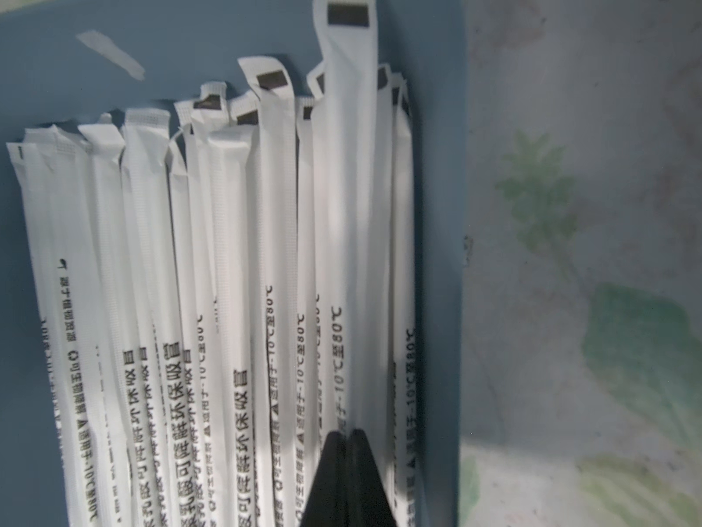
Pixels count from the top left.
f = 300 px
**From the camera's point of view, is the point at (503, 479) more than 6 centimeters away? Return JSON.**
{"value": true}

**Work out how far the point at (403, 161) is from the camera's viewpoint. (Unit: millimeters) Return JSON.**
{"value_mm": 97}

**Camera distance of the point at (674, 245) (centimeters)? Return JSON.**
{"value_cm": 9.6}

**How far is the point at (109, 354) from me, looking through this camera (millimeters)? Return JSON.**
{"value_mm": 118}

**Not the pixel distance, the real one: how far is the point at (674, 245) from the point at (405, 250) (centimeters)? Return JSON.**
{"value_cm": 8.2}

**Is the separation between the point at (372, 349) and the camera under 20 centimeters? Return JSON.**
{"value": true}

